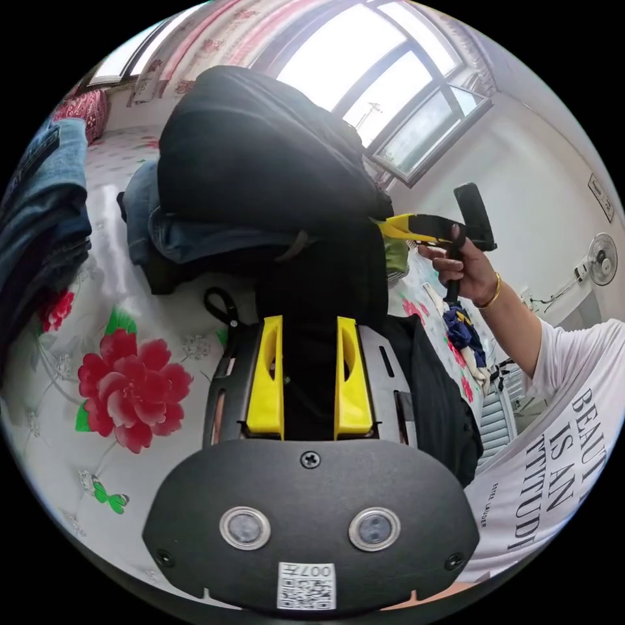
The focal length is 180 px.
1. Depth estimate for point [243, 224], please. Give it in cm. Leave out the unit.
20.3
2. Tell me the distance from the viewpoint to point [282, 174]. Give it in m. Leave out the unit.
0.150
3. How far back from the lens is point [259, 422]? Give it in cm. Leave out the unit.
6.1
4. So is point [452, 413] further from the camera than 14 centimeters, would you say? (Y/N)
Y
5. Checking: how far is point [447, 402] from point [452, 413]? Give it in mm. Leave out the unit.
32
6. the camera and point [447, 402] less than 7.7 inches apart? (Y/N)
N
